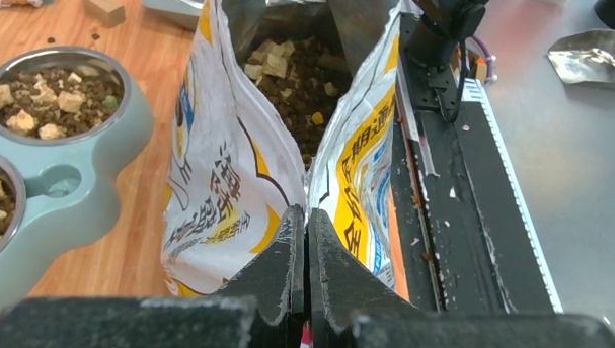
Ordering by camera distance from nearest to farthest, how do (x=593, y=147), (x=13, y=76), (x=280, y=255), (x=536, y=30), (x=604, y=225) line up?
(x=280, y=255) → (x=13, y=76) → (x=604, y=225) → (x=593, y=147) → (x=536, y=30)

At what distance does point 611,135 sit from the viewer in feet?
2.03

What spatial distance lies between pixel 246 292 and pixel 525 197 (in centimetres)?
52.1

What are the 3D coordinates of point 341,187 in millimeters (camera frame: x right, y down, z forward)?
(14, 5, 173)

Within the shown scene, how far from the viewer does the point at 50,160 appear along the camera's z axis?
386mm

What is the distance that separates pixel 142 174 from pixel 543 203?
0.46 metres

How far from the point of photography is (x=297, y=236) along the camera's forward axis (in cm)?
12.3

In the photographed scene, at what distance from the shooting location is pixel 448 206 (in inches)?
19.70

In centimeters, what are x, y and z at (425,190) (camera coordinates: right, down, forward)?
(13.7, 1.9, 50.9)

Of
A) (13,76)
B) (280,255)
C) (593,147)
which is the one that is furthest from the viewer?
(593,147)

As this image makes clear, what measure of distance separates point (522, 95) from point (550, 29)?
20.6cm

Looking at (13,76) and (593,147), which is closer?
(13,76)

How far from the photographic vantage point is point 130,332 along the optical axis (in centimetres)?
3.3

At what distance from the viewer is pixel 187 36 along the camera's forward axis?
1.896 feet

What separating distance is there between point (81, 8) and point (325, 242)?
1.960 ft

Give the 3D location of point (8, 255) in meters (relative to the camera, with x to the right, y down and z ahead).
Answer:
(-0.235, 0.064, 0.345)

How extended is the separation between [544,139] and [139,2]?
587 millimetres

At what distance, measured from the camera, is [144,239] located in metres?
0.42

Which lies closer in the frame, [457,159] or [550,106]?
[457,159]

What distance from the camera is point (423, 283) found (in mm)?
457

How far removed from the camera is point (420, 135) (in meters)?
0.56

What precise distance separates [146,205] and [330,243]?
36.1cm
